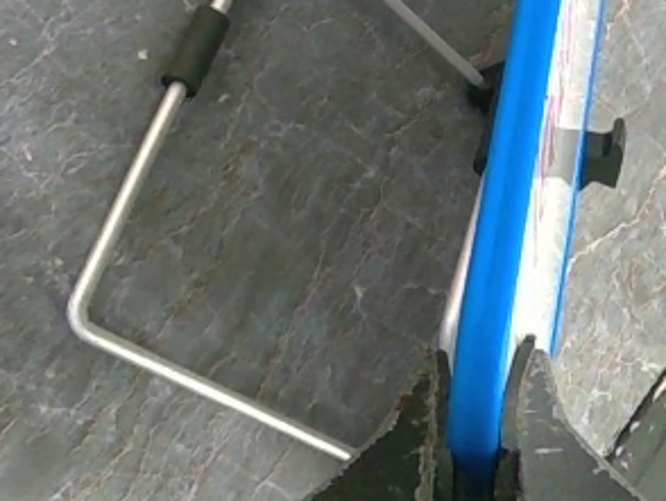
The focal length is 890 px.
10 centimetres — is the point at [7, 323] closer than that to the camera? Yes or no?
no
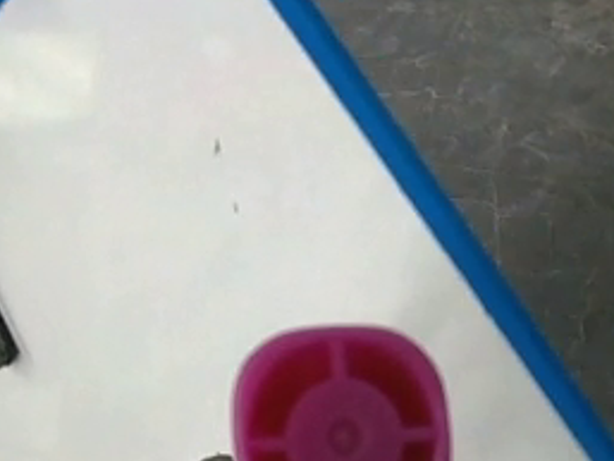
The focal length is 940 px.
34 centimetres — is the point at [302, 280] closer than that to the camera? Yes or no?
yes
